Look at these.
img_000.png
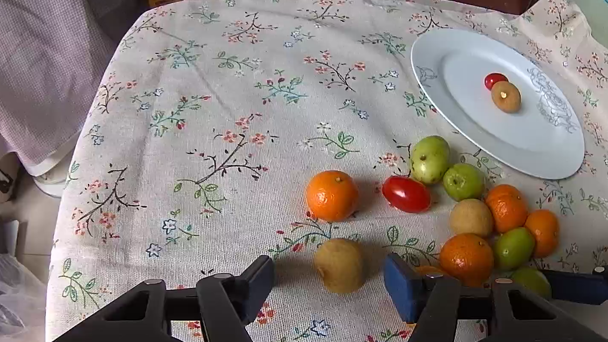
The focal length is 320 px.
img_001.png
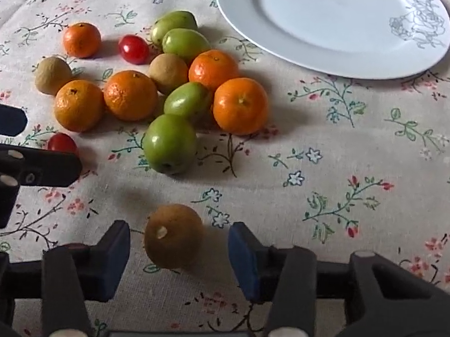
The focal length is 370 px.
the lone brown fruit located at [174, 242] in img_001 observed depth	16 cm.
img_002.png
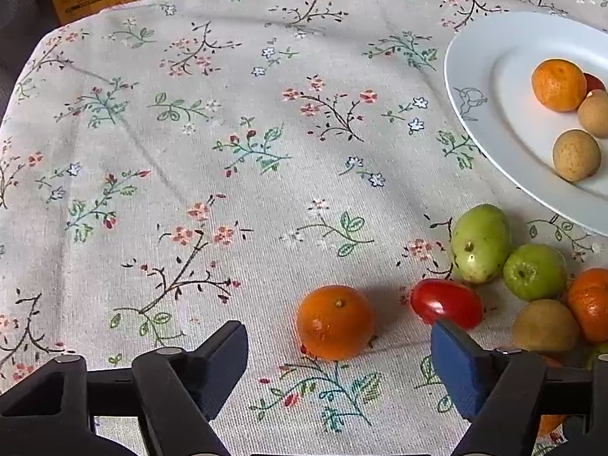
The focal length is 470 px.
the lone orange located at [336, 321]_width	3 cm.
